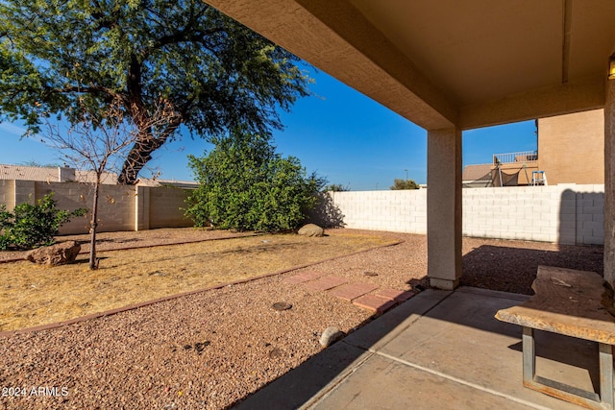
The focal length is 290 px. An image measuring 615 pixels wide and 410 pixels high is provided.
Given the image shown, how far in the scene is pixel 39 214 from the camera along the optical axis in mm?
6562

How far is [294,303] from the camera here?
134 inches

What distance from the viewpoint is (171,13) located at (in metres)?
11.2

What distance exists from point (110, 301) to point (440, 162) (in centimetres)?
442

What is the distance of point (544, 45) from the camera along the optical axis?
243cm

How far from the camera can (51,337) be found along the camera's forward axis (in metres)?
2.53

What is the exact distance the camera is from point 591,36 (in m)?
2.31

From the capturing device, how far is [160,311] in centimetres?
315

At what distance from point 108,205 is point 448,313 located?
35.6 ft

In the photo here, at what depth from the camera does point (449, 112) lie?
348cm

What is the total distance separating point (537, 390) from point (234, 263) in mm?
4809

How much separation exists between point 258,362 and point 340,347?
655 mm

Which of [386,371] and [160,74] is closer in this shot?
[386,371]

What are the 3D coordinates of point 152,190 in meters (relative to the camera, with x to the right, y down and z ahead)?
(-6.03, -0.56, 11.26)

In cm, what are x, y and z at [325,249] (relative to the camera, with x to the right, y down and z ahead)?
(45, 113, 740)

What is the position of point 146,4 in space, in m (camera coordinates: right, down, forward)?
(-5.93, -7.40, 10.68)

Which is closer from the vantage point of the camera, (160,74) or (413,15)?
(413,15)

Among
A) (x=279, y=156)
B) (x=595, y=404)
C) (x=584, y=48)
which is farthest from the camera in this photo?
(x=279, y=156)

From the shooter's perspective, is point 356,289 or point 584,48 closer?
point 584,48

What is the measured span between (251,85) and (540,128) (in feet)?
49.4

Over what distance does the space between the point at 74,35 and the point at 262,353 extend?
13.7 meters

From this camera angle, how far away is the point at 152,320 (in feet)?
9.61

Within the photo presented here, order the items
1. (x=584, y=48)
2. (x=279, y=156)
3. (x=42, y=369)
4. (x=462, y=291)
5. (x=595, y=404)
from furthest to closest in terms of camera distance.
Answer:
(x=279, y=156) → (x=462, y=291) → (x=584, y=48) → (x=42, y=369) → (x=595, y=404)
